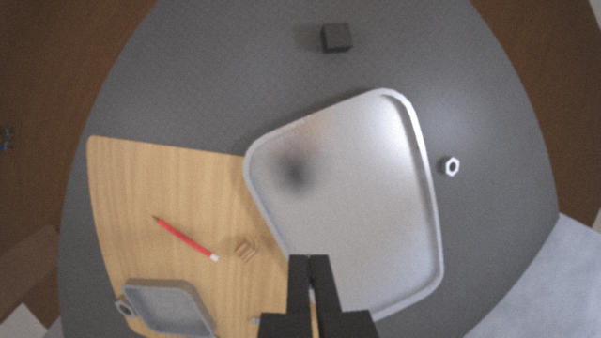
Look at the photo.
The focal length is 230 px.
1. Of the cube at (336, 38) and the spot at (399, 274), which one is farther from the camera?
spot at (399, 274)
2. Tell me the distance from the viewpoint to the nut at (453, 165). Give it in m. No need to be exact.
0.23
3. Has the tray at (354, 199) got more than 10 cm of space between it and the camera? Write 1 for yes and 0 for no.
1
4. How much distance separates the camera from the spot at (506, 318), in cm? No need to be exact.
28
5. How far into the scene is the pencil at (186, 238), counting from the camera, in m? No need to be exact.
0.23
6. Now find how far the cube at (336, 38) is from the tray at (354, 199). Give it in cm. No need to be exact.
16
